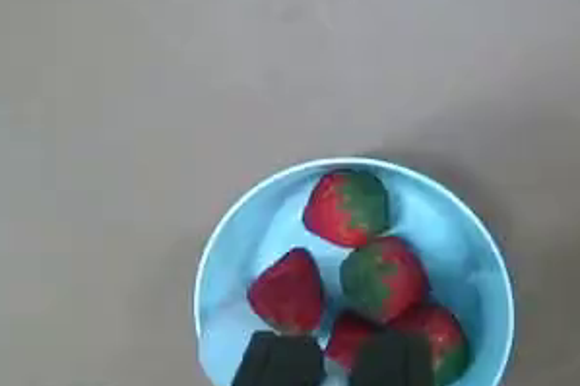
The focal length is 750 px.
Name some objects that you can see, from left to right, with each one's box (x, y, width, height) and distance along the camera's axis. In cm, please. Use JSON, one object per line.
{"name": "red strawberry", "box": [246, 248, 78, 86], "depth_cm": 30.6}
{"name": "red strawberry", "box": [303, 169, 87, 79], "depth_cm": 28.4}
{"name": "red strawberry", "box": [326, 310, 52, 60], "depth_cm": 30.5}
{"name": "red strawberry", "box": [339, 237, 90, 87], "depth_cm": 28.6}

